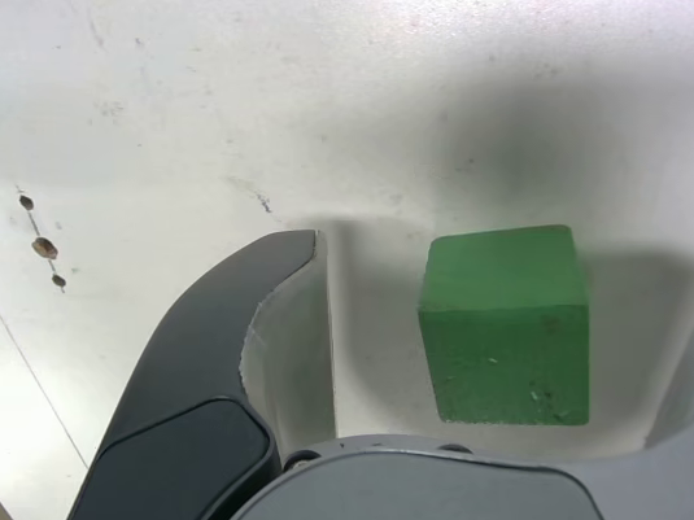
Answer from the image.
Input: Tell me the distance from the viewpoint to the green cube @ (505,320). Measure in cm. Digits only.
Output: 12.0
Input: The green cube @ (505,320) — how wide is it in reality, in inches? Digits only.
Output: 1.5
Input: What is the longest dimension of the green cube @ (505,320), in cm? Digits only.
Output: 5.5
